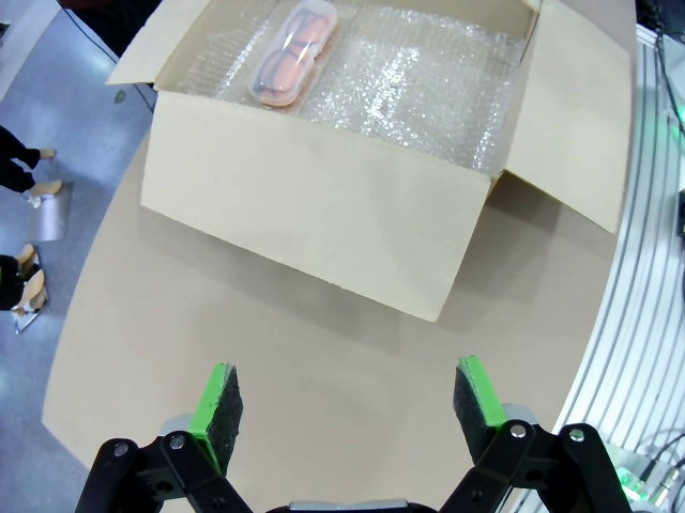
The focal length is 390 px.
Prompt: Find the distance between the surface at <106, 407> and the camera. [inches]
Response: 15.9in.

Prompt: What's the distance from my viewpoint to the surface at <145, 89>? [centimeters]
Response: 168.9cm.

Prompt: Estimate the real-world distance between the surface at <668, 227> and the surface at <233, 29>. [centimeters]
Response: 60.3cm.

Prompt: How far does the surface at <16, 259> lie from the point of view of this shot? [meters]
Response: 1.508m.

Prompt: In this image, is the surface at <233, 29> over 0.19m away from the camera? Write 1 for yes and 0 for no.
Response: 1

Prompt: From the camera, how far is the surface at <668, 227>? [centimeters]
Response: 35.7cm.

